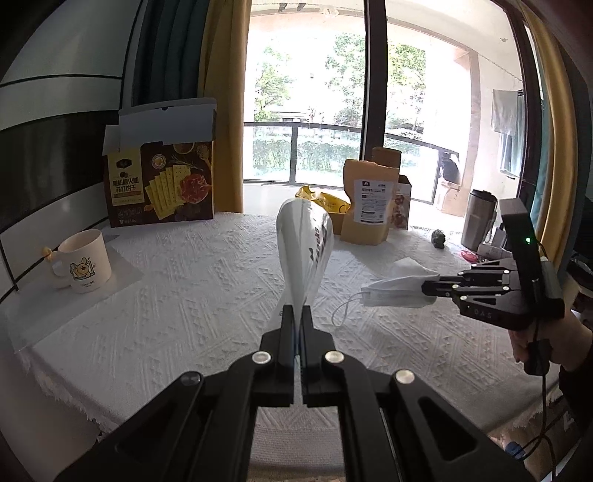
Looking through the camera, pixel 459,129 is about 1.67 metres away.
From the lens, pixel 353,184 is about 0.45 metres away.
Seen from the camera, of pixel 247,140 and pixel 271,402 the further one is pixel 247,140.
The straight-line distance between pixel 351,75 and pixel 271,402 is 2.50 metres.
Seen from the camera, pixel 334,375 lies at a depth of 0.07 metres.
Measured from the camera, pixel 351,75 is 1.70 metres away.
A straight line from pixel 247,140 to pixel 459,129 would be 2.29 metres long.
